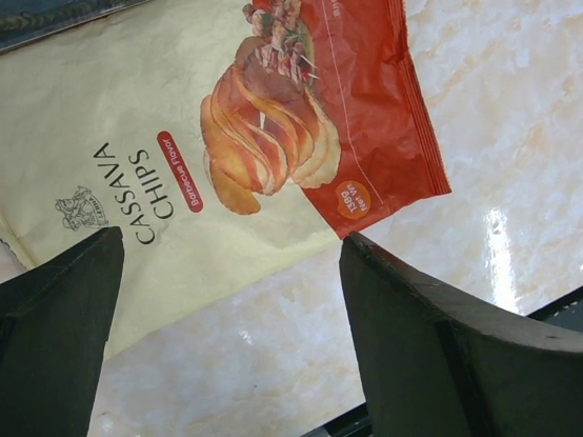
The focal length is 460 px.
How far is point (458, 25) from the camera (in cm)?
32.4
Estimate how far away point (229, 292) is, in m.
0.300
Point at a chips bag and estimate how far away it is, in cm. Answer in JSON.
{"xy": [208, 121], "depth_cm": 26.9}
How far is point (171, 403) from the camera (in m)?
0.347
